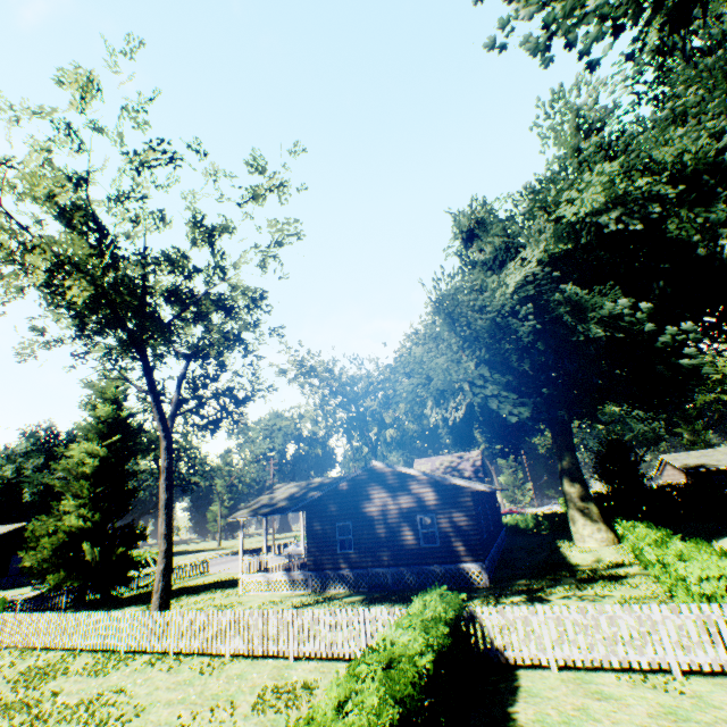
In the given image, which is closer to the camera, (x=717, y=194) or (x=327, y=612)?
(x=327, y=612)

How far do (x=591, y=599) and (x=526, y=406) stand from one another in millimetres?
10660

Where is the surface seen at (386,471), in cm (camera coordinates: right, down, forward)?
(138, 642, 2152)

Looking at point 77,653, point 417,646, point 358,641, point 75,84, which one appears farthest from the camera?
point 77,653

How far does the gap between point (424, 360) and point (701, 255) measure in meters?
16.1

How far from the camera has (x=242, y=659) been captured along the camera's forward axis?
39.2 ft

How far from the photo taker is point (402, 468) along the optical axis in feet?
67.6

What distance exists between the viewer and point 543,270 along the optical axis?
65.8 feet

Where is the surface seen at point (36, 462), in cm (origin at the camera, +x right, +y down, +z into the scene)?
(-5441, 1656, 6056)

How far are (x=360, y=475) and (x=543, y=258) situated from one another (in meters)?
16.0

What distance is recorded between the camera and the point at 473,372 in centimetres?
2567

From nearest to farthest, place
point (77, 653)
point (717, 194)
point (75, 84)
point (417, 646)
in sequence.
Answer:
point (417, 646)
point (75, 84)
point (77, 653)
point (717, 194)

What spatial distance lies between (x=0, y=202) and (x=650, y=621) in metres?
26.2

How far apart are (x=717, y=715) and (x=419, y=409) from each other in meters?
38.4

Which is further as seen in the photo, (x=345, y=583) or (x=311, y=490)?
(x=311, y=490)

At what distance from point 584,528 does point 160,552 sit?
81.9ft

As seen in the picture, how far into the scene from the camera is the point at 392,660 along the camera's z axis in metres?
6.43

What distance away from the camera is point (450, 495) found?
19766 mm

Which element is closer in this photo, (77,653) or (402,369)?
(77,653)

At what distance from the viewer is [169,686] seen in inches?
412

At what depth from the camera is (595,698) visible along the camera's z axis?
25.0ft

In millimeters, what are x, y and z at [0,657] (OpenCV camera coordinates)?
(-15094, 12212, 15117)

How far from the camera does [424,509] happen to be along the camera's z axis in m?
20.1
